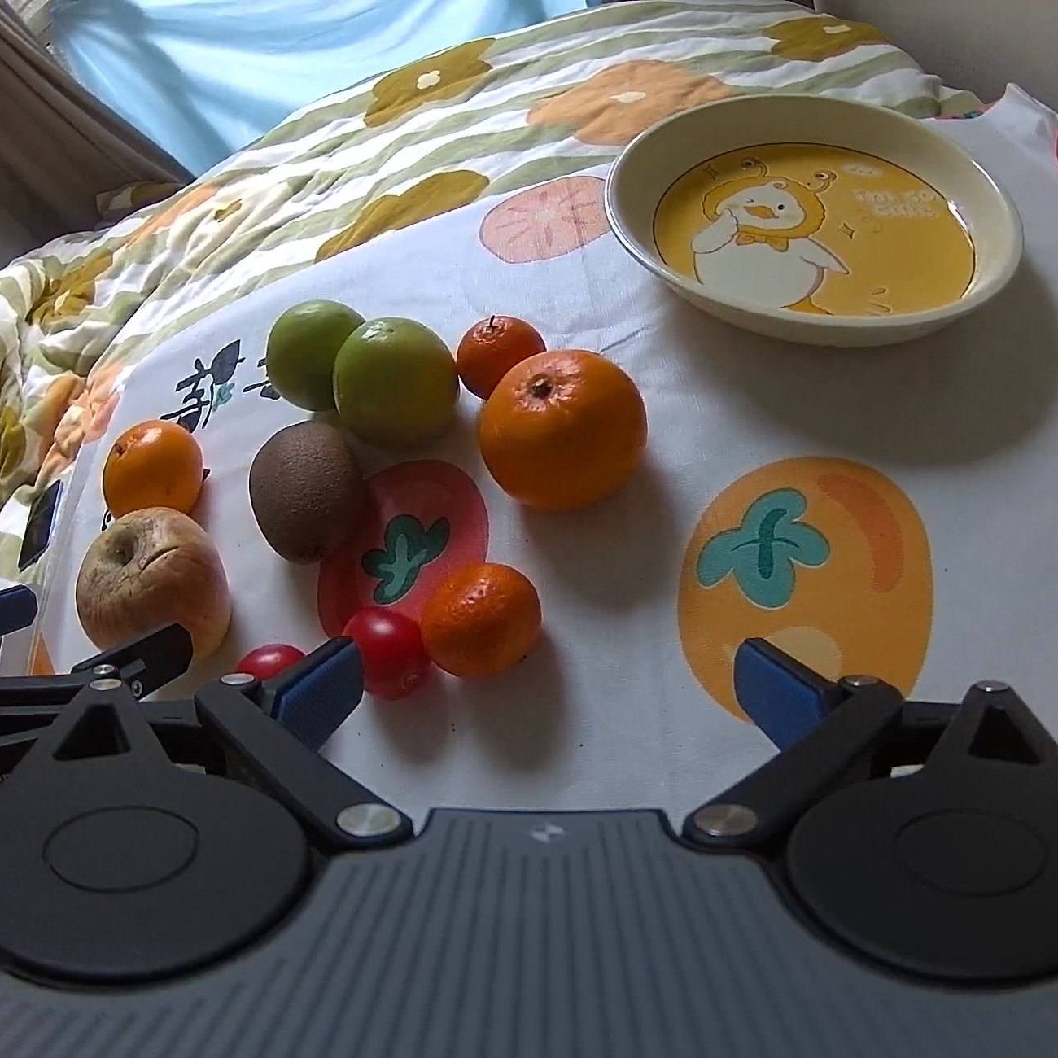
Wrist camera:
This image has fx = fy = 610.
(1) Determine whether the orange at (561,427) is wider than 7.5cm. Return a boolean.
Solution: False
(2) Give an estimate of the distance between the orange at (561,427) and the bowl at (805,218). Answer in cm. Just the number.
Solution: 18
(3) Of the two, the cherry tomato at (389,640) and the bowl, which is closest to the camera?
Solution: cherry tomato
